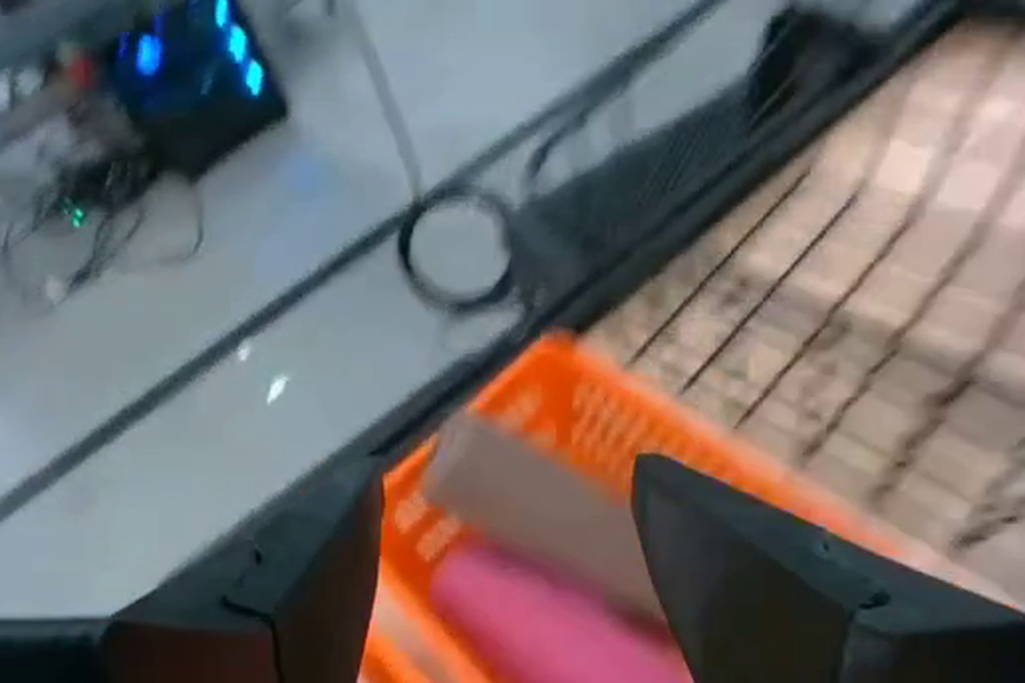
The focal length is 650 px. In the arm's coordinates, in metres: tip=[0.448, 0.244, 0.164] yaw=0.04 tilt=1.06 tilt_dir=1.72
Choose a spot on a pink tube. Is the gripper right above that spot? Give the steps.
Pink tube: at (555, 626)
Going straight down, the gripper lands at: (559, 669)
Gap right in the image ≈ 0.000 m
Gap up in the image ≈ 0.013 m
Image right, in the arm's axes = (cos(yaw), sin(yaw)) = (cos(0.04), sin(0.04)) = (0.999, 0.040)
Image up, in the arm's axes = (-sin(yaw), cos(yaw)) = (-0.040, 0.999)
Move = gap right · image right + gap up · image up = 0.000 · (0.999, 0.040) + 0.013 · (-0.040, 0.999) = (-0.001, 0.013) m
New position = tip + move = (0.448, 0.244) + (-0.001, 0.013) = (0.447, 0.257) m
Length of the move = √((-0.001)² + 0.013²) = 0.013 m
Lined up (within 0.02 m)? 0.013 < 0.02, so yes
